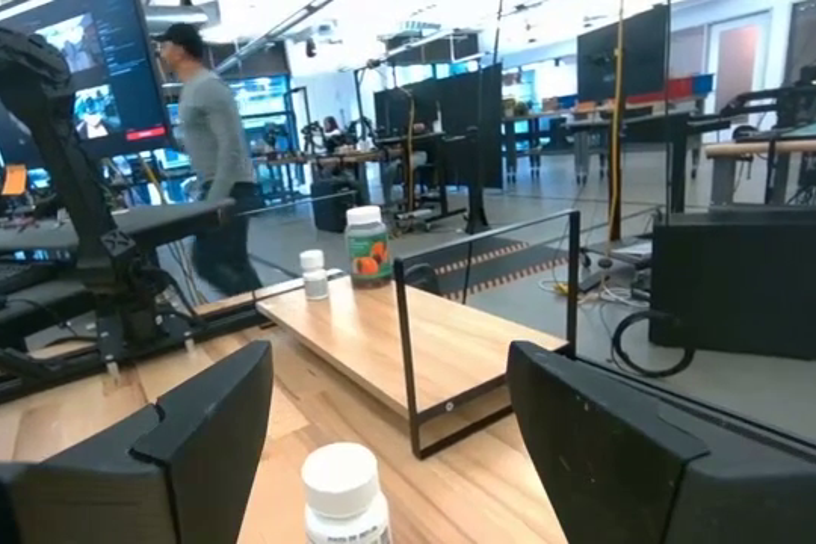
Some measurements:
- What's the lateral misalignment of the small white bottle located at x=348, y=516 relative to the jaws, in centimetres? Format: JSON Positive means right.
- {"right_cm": -1.2}
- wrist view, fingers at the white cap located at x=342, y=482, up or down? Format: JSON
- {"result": "down"}
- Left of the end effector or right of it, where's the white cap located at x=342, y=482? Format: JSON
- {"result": "left"}
